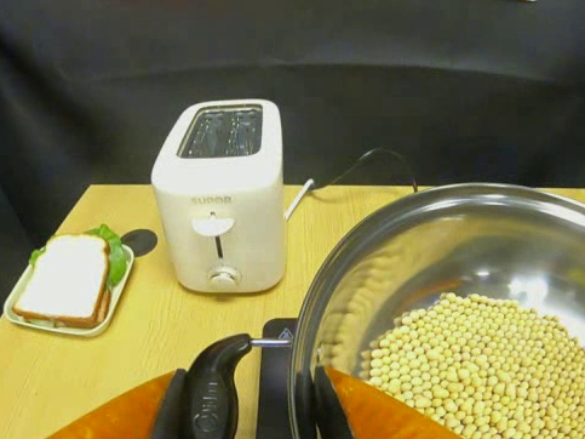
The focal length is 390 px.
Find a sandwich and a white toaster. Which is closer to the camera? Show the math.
Sandwich: pixel (69, 283), depth ≈ 39.1 cm
White toaster: pixel (221, 198), depth ≈ 33.8 cm
Comparison: 33.8 < 39.1
Closer to the camera: white toaster
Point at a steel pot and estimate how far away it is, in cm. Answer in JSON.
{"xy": [521, 246], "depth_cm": 22.6}
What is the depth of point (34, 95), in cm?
56.9
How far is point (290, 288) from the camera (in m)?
0.42
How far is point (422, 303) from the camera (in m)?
0.23
